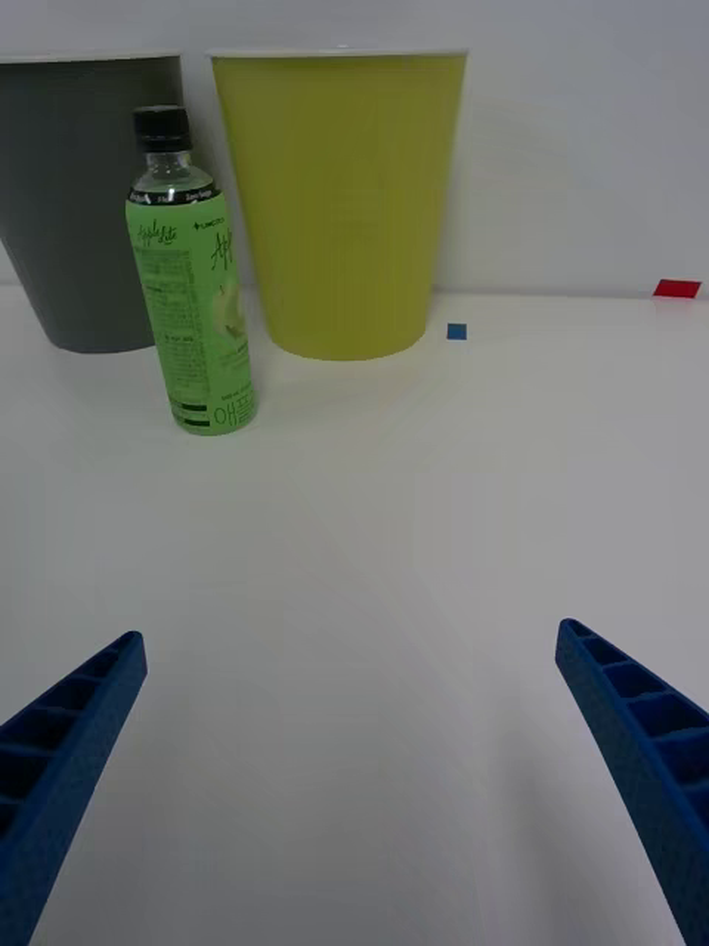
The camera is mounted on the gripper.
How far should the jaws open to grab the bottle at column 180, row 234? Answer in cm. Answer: Somewhere near 6.0 cm.
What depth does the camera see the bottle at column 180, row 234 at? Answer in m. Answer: Approximately 0.342 m.
